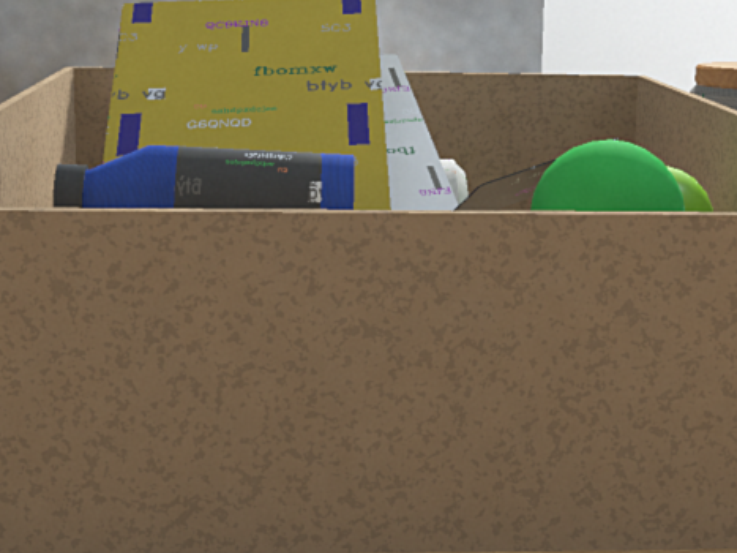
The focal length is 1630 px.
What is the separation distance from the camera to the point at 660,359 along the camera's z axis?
558 millimetres

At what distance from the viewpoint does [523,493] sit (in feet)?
1.855

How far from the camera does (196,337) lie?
1.801 feet

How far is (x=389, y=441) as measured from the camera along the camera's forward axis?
0.559 meters

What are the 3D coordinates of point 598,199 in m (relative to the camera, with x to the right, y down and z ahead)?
(0.103, -0.034, 0.723)

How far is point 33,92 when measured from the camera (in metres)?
0.948

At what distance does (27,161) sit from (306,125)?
176 millimetres

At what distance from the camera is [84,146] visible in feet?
3.700

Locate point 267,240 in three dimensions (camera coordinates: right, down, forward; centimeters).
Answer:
(-3.4, -1.2, 54.4)

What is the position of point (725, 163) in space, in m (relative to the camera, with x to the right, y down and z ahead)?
(0.199, -0.063, 0.903)

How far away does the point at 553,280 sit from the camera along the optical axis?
0.551m

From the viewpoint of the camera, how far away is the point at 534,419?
0.560 m

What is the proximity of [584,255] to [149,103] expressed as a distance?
38.2 centimetres

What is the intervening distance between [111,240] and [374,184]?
0.954 feet

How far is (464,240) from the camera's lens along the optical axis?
54.7cm

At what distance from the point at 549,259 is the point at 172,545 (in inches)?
6.40
